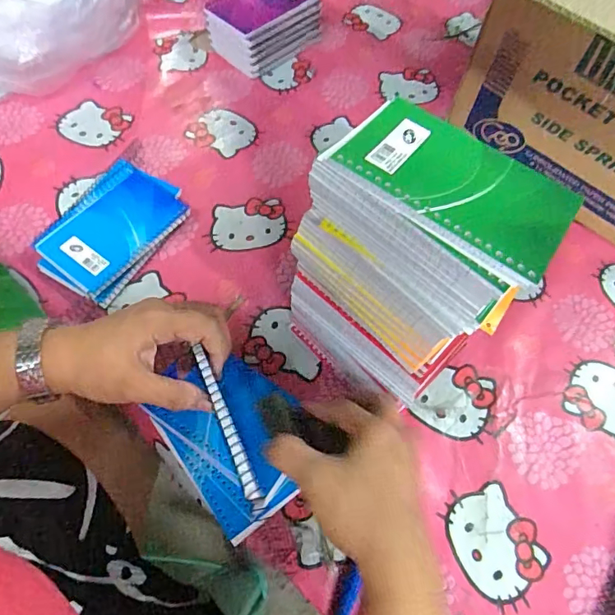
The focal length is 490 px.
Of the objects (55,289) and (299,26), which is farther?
(299,26)

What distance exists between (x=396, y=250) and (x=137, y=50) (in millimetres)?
552

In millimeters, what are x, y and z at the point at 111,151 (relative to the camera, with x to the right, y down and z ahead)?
(-230, -183, 573)

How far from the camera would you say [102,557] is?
0.426m

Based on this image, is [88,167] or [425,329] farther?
[88,167]

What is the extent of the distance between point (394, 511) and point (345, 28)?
0.676 m

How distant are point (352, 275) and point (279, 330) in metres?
0.154

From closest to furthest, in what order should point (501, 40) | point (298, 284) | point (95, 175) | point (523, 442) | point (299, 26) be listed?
point (298, 284) → point (523, 442) → point (501, 40) → point (95, 175) → point (299, 26)

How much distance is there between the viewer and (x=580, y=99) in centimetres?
47.7

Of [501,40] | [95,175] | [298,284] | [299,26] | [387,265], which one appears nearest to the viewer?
[387,265]

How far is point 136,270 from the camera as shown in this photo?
1.596ft

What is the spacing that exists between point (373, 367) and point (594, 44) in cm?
35.2

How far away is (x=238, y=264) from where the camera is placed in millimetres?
516

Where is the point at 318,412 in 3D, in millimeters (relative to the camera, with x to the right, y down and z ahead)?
(8, 78, 365)

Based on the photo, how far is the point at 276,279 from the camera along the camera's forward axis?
0.506m

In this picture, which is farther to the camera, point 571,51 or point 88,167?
point 88,167

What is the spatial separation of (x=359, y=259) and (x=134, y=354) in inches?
6.49

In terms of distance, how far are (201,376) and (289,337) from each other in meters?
0.149

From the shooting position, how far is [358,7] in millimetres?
729

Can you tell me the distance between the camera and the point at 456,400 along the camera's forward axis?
0.458 meters

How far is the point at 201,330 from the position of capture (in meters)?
0.338

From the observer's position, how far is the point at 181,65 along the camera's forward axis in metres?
0.651

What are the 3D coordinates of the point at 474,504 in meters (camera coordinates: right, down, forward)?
(0.143, 0.168, 0.416)
